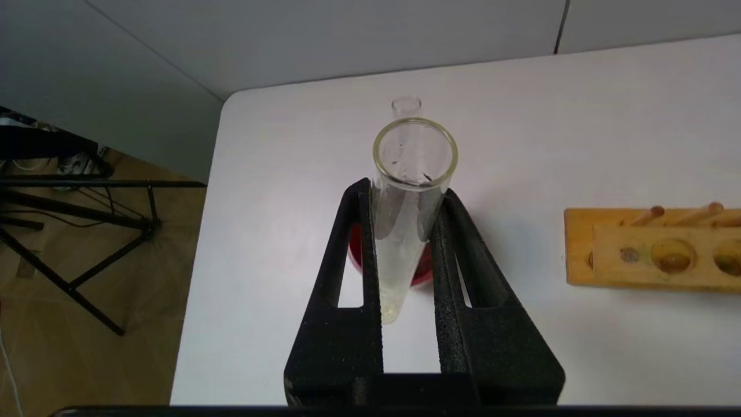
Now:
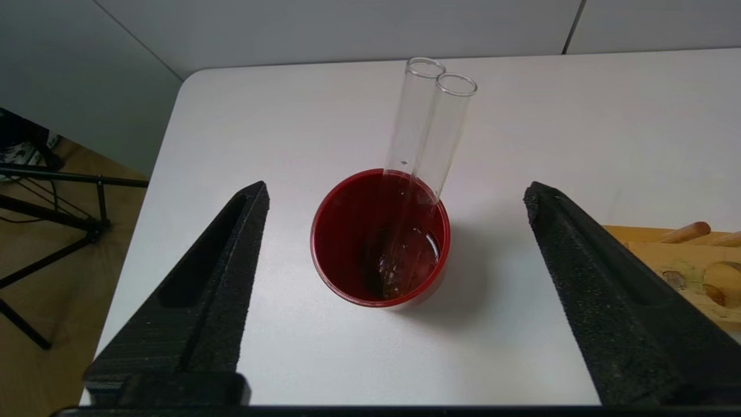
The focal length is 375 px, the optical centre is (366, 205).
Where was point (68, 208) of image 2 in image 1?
[123, 211]
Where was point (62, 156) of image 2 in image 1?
[111, 163]
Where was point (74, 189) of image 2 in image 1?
[126, 193]
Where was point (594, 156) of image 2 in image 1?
[583, 146]
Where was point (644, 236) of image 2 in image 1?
[627, 216]
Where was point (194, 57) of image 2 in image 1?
[231, 82]
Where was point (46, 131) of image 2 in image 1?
[95, 143]
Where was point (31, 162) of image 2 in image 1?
[86, 171]
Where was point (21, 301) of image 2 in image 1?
[95, 294]
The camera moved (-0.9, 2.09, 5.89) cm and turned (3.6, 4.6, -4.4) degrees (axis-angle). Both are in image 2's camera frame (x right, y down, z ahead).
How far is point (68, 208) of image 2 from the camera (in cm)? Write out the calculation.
Match in image 1: (123, 211)
Lens distortion: small
With the camera's turn undone = (123, 211) rotated by (-3.6, -4.6, 4.4) degrees = (77, 215)
Shift in x = 77 - 68 = 9 px, too small to triangulate
Estimated depth ~ 141.1 cm
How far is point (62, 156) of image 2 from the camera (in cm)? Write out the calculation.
Match in image 1: (111, 163)
Lens distortion: small
With the camera's turn undone = (111, 163) rotated by (-3.6, -4.6, 4.4) degrees = (70, 163)
Shift in x = 70 - 62 = 8 px, too small to triangulate
Estimated depth ~ 155.8 cm
